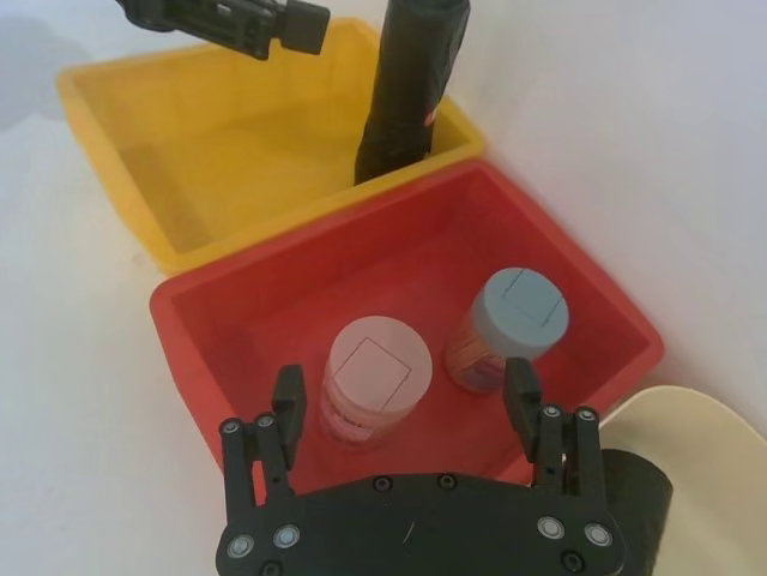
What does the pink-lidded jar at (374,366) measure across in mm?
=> The pink-lidded jar at (374,366) measures 65 mm across.
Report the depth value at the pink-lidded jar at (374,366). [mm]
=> The range from the camera to the pink-lidded jar at (374,366) is 219 mm.
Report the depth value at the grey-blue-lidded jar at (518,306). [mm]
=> From where the picture was taken, the grey-blue-lidded jar at (518,306) is about 252 mm away.
